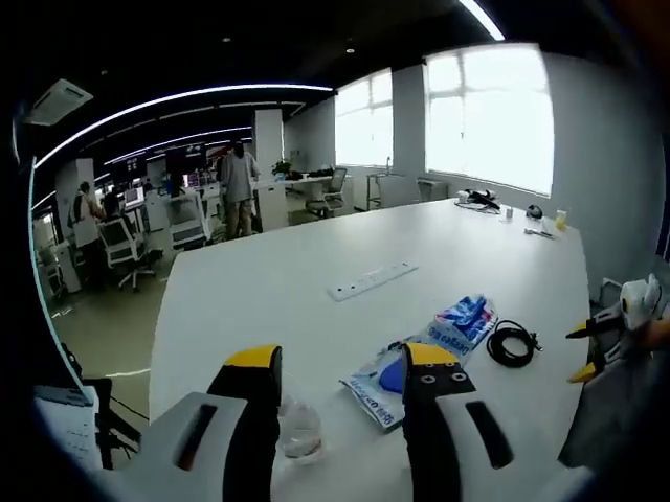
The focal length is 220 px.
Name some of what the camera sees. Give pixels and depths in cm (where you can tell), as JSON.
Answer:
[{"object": "power strip", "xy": [371, 280], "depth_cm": 56.7}, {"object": "bottle", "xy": [300, 427]}]

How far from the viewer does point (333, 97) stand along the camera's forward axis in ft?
13.806

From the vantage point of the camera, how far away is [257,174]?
2.527 meters

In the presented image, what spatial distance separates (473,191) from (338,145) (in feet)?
11.807

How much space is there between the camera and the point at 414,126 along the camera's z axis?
108.82 inches

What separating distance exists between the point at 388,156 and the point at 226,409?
3.823 meters

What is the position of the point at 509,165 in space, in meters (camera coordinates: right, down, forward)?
(1.852, -0.912, 1.789)

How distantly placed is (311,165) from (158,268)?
4504 millimetres

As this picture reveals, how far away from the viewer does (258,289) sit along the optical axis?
54.1cm

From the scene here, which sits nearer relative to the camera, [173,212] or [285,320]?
[285,320]

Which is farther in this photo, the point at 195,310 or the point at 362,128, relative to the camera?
the point at 362,128

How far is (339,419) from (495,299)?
0.454 m

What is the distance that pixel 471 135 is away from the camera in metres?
2.087

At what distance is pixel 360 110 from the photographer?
366.3 cm

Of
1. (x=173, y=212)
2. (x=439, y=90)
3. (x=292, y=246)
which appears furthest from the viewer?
(x=439, y=90)

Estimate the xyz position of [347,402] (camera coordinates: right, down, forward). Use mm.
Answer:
(8, 221, 261)

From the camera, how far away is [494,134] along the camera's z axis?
1.816 m

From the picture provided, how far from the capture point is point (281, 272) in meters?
0.622
